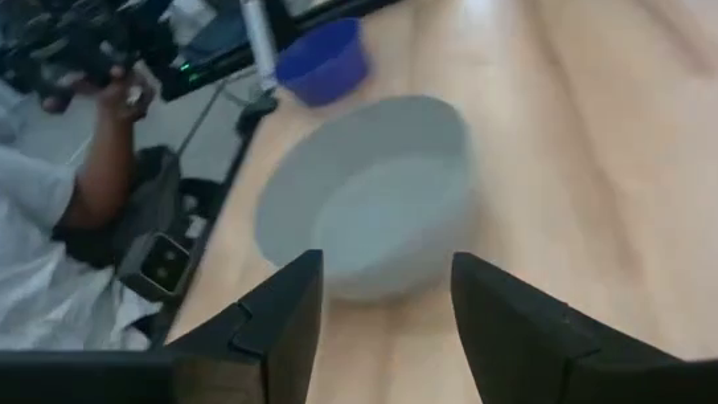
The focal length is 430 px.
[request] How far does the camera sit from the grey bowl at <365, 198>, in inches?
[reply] 14.2 inches
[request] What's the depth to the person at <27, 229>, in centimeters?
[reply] 69.3 centimeters
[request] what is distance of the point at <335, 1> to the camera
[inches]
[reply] 27.3 inches
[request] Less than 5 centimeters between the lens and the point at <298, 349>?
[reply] nope
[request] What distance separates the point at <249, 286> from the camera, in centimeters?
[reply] 35.7 centimeters
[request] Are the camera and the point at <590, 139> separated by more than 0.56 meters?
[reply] nope
